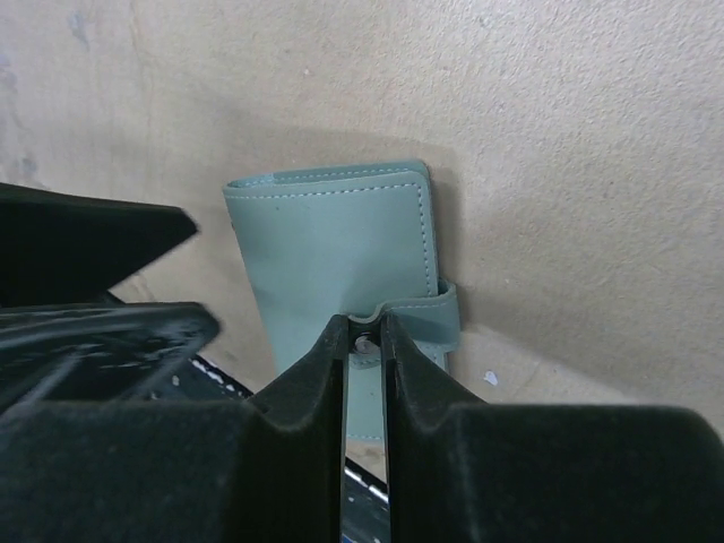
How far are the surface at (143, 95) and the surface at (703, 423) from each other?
roughly 24.1 cm
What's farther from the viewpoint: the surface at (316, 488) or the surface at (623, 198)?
the surface at (623, 198)
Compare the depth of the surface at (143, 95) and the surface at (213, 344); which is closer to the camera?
the surface at (143, 95)
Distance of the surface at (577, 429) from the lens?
roughly 3.3 cm
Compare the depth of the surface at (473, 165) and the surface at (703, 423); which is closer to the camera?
the surface at (703, 423)
